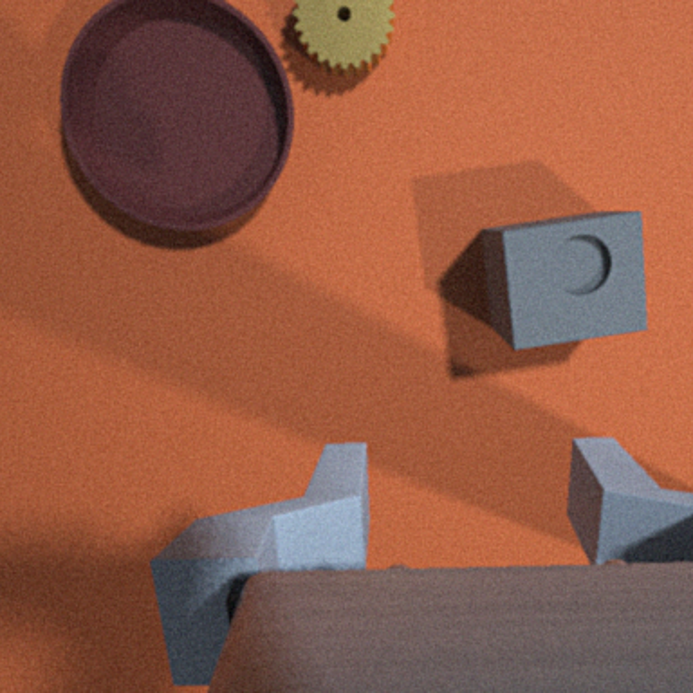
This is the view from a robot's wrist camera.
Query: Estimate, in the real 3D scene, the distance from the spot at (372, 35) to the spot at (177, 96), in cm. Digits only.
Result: 10.4
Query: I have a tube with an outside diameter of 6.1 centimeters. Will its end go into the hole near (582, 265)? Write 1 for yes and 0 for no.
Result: 0
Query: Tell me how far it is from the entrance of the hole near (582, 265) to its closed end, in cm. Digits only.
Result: 0.5
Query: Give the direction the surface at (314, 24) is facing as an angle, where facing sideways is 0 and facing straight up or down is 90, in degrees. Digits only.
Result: 90
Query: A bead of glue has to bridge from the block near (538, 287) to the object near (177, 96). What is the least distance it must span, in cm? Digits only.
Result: 10.8
